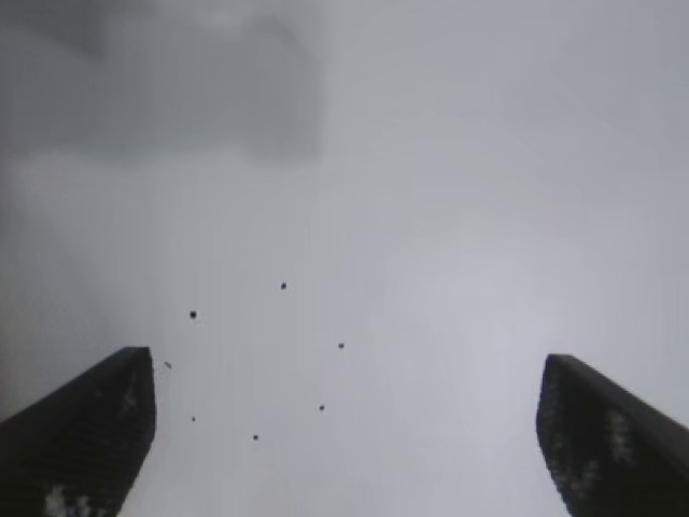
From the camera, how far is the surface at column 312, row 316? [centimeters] ~27.3 cm
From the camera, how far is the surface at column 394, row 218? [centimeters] ~26.6 cm
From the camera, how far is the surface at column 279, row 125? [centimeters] ~25.6 cm
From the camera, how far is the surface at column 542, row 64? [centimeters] ~26.0 cm
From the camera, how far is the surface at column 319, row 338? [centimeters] ~27.6 cm
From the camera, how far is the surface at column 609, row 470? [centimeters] ~9.4 cm
